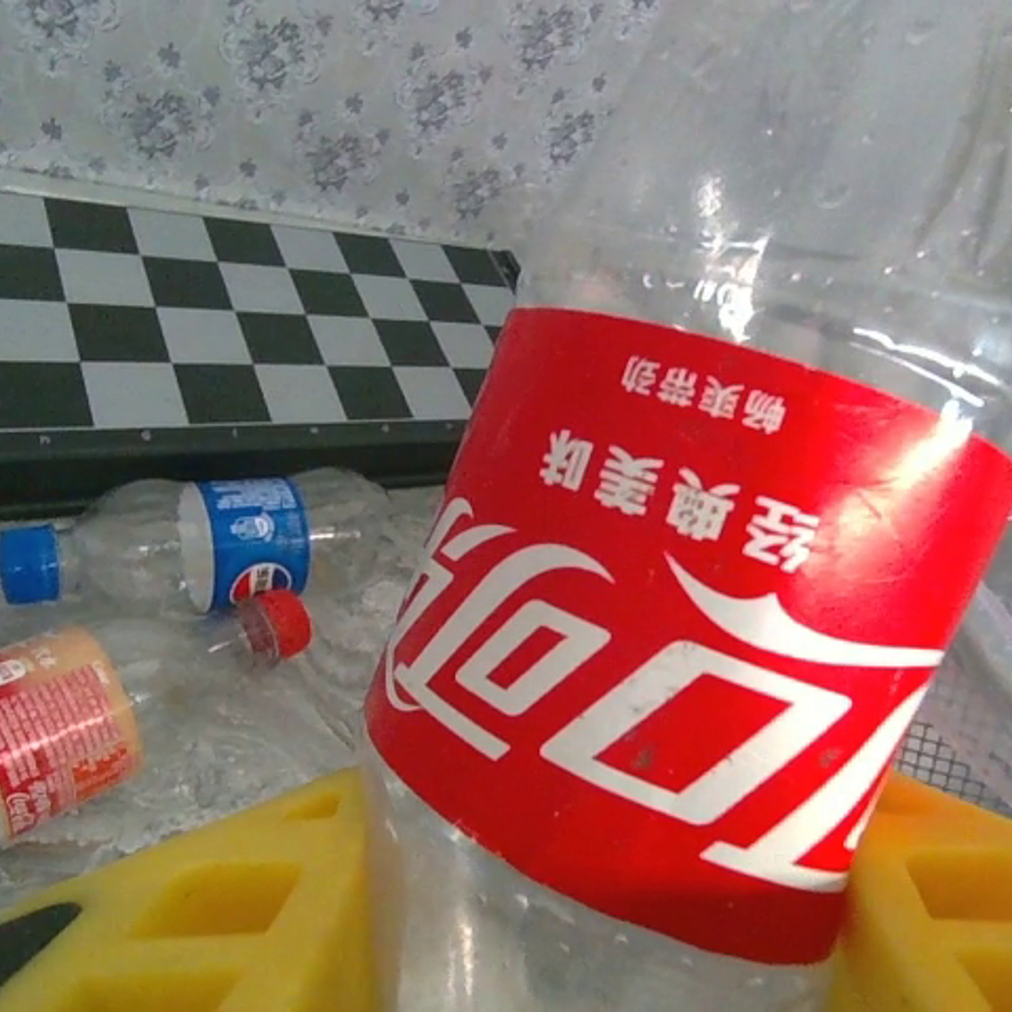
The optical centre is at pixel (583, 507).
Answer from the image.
What is the 3D position of the blue label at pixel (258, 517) relative to the camera, given as x, y, z in m with axes x right, y down, z forward?
Answer: (-0.141, 0.004, 0.356)
Report the vector from the camera to the blue-labelled bottle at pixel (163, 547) as three numbers in m, with axes x right, y down, z forward.
Answer: (-0.176, 0.017, 0.345)
